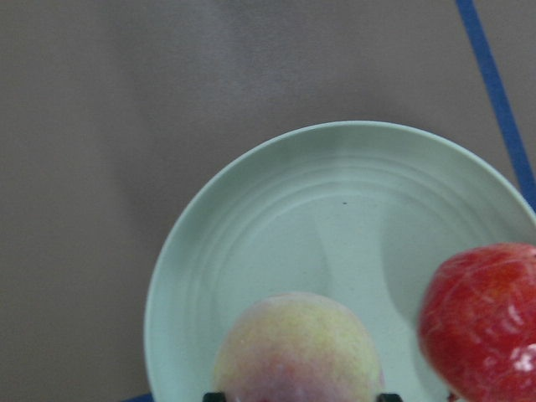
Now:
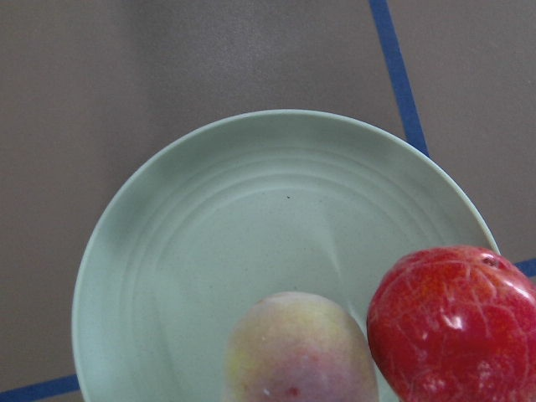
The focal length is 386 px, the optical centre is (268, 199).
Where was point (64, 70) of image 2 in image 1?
[169, 95]
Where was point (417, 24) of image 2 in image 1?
[502, 28]
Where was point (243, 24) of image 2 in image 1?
[335, 40]
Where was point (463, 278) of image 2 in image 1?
moved
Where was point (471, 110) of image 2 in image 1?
out of view
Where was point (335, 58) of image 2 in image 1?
[425, 65]
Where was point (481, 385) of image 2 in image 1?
out of view
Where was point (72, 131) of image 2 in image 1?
[180, 151]
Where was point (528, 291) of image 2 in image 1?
out of view
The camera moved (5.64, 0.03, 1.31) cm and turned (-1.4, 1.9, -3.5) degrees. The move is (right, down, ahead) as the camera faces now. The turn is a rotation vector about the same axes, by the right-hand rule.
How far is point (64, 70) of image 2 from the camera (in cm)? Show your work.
In image 1: (169, 95)
Lens distortion: small
With the camera's turn undone = (169, 95) rotated by (1.4, -1.9, 3.5) degrees = (161, 77)
Shift in x = 161 - 64 = 97 px
Pixels from centre = 161 - 268 = -107 px
Depth = (focal length · move right - pixels from centre · move ahead) / shift = (386 · 5.64 - (-107) · 1.31) / 97 = (2177.04 - (-140.17)) / 97 = 2317.21 / 97 = 23.9 cm
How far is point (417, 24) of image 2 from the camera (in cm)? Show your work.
In image 1: (502, 28)
Lens distortion: small
With the camera's turn undone = (502, 28) rotated by (1.4, -1.9, 3.5) degrees = (497, 34)
Shift in x = 497 - 417 = 80 px
Pixels from centre = 497 - 268 = 229 px
Depth = (focal length · move right - pixels from centre · move ahead) / shift = (386 · 5.64 - 229 · 1.31) / 80 = (2177.04 - 299.99) / 80 = 1877.05 / 80 = 23.5 cm
